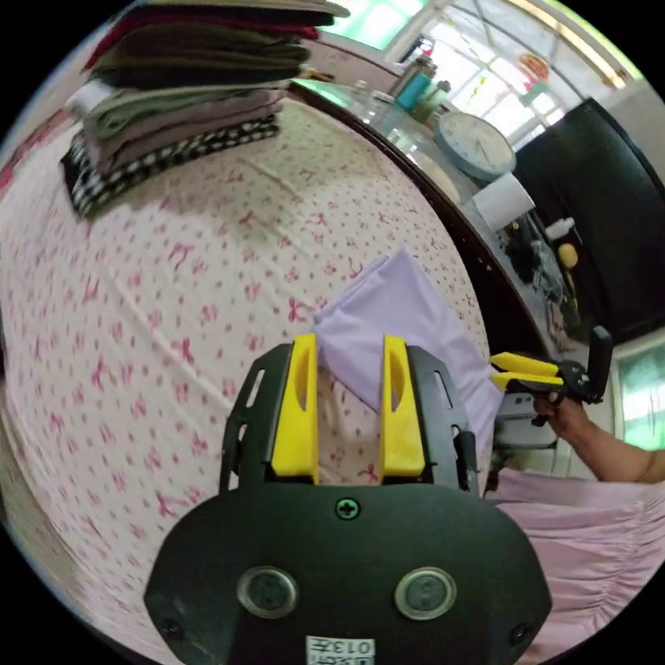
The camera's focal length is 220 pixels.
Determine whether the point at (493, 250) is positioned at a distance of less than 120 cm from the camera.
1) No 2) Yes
2
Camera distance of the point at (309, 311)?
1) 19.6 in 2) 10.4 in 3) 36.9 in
2
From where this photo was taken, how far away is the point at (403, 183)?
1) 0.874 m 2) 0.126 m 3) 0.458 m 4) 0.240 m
3
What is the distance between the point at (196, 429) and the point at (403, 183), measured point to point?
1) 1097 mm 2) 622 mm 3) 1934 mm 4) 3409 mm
2
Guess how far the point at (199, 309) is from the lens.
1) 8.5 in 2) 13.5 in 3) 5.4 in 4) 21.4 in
1
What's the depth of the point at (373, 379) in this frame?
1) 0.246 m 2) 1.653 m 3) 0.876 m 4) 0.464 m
1
